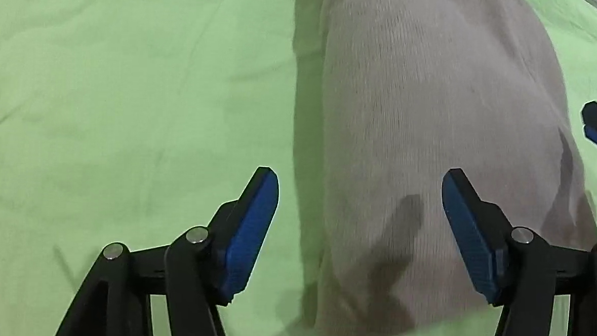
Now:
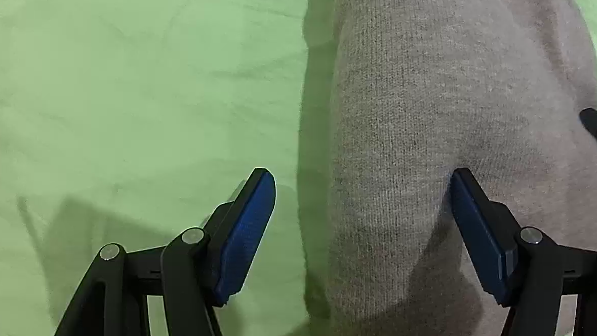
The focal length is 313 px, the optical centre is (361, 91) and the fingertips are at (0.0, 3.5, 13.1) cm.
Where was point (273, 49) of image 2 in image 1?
[269, 64]
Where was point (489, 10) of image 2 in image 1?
[443, 15]
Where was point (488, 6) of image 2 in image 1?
[442, 12]
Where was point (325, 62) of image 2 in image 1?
[314, 70]
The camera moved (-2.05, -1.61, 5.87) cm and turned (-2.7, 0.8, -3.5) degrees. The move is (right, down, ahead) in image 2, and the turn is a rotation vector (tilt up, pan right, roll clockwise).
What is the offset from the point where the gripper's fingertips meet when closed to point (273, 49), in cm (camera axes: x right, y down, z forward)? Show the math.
Match in image 1: (269, 64)
Lens distortion: small
Without the rotation = (269, 64) rotated by (2.7, -0.8, 3.5) degrees = (266, 43)
Shift in x = 266 - 273 = -7 px, too small to triangulate
Depth by eye ≈ 14.1 cm
Right of the camera ≈ -4.1 cm
Down from the camera ≈ -2.0 cm
From the fingertips = (right, down, depth) - fingertips = (-4.1, -2.0, 14.1) - (0.0, 3.5, 13.1) = (-4.1, -5.5, 1.0) cm
Between the fingers? no
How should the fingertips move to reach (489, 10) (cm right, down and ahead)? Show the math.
Match in image 1: (443, 15)
Lens distortion: too large to triangulate
Depth by eye ≈ 14.3 cm
Right of the camera ≈ 6.4 cm
Down from the camera ≈ -4.0 cm
From the fingertips = (right, down, depth) - fingertips = (6.4, -4.0, 14.3) - (0.0, 3.5, 13.1) = (6.4, -7.5, 1.2) cm
Between the fingers? no
